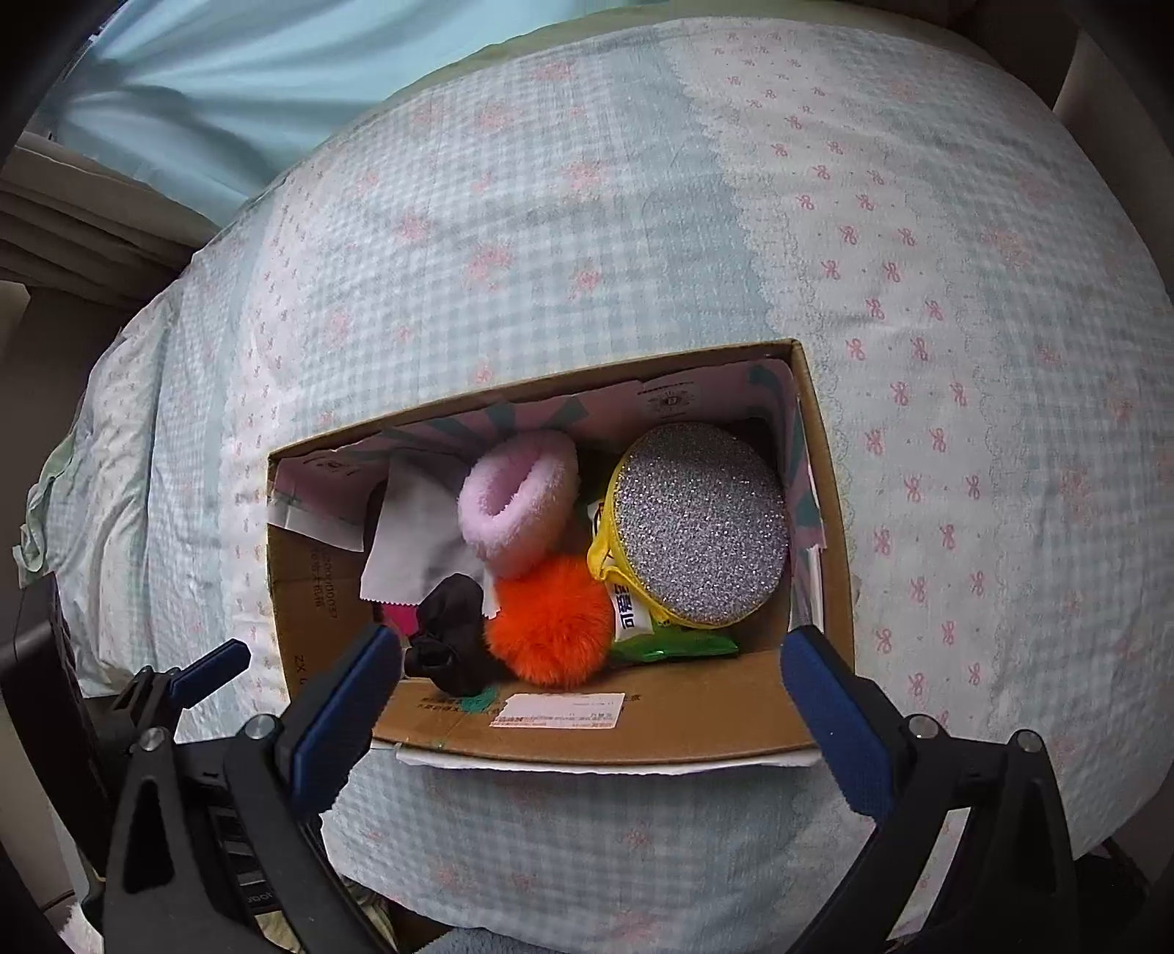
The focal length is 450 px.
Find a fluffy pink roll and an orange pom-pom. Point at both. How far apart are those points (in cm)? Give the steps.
Fluffy pink roll: at (515, 501), depth ≈ 22.1 cm
Orange pom-pom: at (552, 630), depth ≈ 22.1 cm
Offset across the image ≈ 6.7 cm
Depth offset = 22.1 - 22.1 = 0.0 cm
Total distance = √(offset across the image² + depth offset²) = √(6.7² + 0.0²) = 6.7 cm
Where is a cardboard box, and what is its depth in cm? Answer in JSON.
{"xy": [698, 710], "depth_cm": 19.3}
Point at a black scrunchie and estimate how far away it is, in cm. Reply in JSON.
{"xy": [446, 647], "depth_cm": 23.6}
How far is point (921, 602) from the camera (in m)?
0.218
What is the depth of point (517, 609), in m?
0.229
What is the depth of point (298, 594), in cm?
25.5
